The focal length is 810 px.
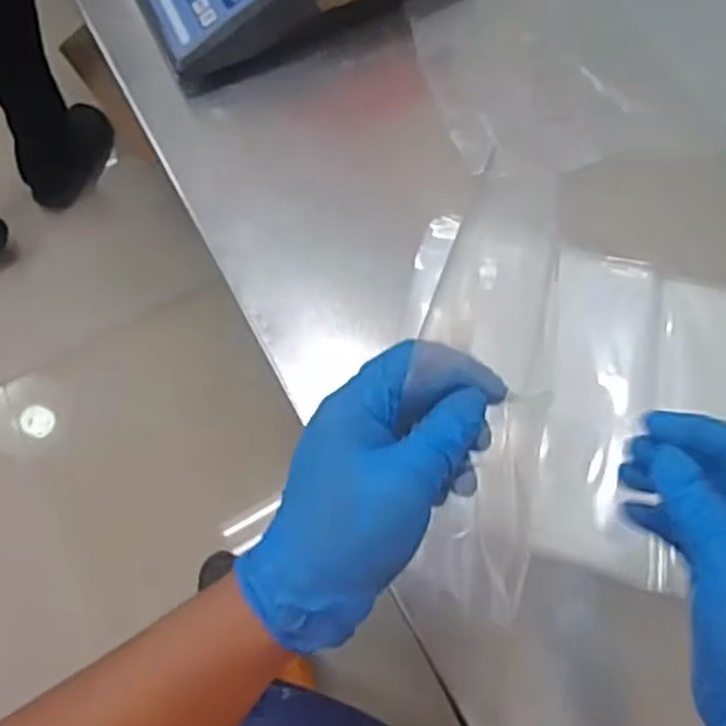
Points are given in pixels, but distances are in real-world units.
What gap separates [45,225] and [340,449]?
4.901 ft

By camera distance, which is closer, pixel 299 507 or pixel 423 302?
pixel 299 507

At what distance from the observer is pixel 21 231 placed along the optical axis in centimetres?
165.1

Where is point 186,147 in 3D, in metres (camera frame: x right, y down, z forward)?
(-0.160, -0.195, 0.705)

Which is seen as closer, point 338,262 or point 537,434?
point 537,434

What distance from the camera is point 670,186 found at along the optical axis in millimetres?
666

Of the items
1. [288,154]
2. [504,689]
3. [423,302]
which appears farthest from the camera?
[288,154]

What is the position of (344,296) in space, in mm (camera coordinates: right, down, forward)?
(-15, -57, 658)

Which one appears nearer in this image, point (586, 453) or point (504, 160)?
point (586, 453)

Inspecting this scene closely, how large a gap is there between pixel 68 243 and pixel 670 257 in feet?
4.569

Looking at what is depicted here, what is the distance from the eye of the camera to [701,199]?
665mm

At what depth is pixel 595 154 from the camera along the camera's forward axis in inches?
26.70

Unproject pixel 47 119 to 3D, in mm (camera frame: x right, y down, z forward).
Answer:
(-625, -481, 1524)

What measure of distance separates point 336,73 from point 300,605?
20.89 inches

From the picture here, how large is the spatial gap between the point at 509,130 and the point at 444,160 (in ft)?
0.215

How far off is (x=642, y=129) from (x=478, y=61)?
0.160m

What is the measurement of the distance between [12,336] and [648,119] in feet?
4.742

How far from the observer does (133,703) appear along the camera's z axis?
1.185 ft

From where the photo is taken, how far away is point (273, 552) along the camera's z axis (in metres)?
0.368

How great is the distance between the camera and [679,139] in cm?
67.6

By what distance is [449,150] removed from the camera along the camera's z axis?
0.688 metres

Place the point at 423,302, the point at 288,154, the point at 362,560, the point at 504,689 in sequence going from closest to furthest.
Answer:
the point at 362,560, the point at 504,689, the point at 423,302, the point at 288,154

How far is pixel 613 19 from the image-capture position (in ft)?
2.453
